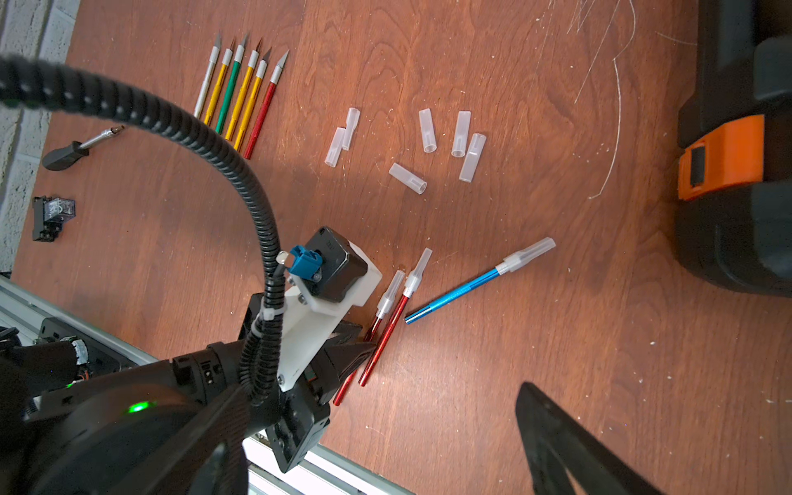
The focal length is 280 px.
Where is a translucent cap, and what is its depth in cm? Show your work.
Pixel: (389, 298)
Edge pixels: (378, 318), (402, 270)
Apparent size = sqrt((402 - 378)**2 + (318 - 270)**2) = 54 px
Real size ~ 4.9 cm
Distance = focal length * real size / apparent size = 280 * 4.9 / 54 = 25.4 cm
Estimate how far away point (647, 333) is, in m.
0.213
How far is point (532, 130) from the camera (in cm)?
25.2
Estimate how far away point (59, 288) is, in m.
0.439
